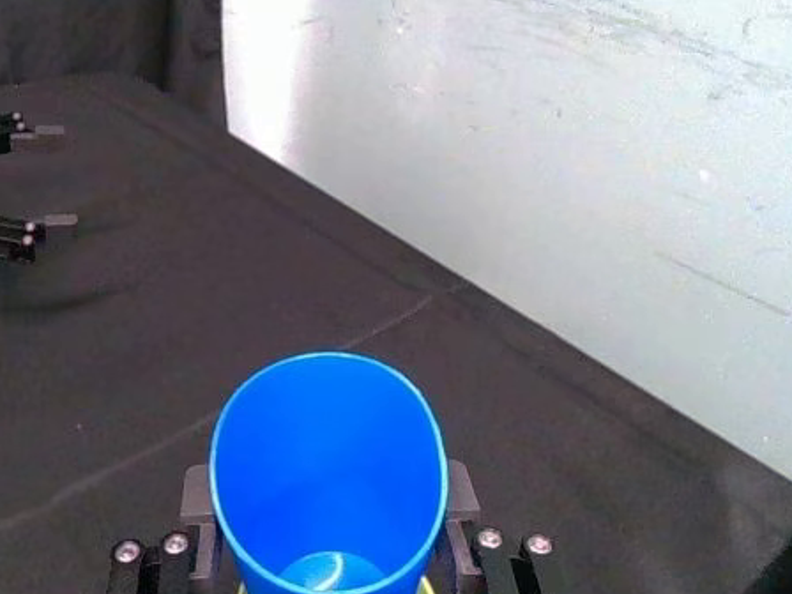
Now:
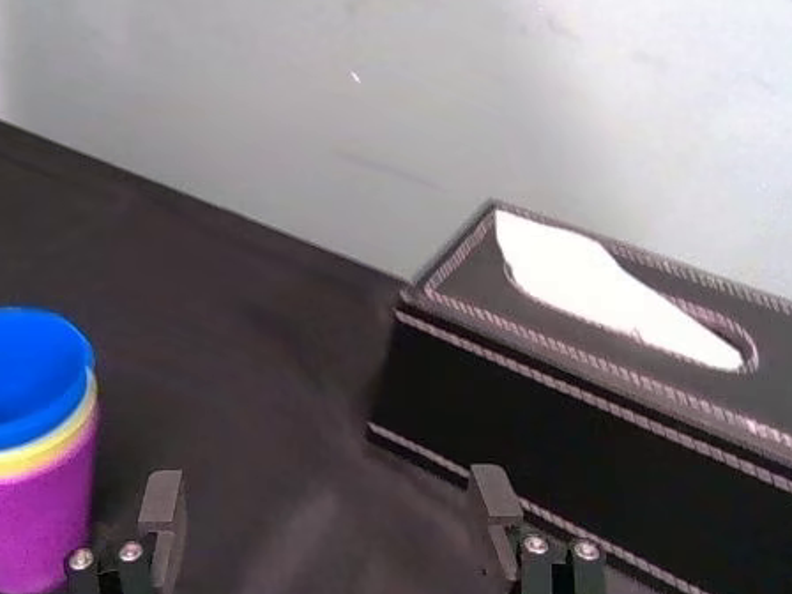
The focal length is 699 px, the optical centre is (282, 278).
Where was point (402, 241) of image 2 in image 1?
[726, 369]
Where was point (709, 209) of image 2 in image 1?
out of view
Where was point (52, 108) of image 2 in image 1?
[340, 153]
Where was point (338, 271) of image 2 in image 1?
[679, 435]
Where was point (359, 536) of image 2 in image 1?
out of view
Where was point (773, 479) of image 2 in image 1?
out of view
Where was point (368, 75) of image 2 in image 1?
[722, 175]
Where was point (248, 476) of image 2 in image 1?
out of view
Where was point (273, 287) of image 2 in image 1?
[598, 443]
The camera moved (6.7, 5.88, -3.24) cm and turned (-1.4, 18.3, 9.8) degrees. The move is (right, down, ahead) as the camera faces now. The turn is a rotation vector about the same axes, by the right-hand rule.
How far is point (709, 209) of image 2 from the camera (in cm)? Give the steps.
In image 1: out of view, so can't triangulate
Estimated depth ≈ 61.0 cm
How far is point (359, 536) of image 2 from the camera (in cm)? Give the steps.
In image 1: out of view, so can't triangulate
Estimated depth ≈ 31.9 cm
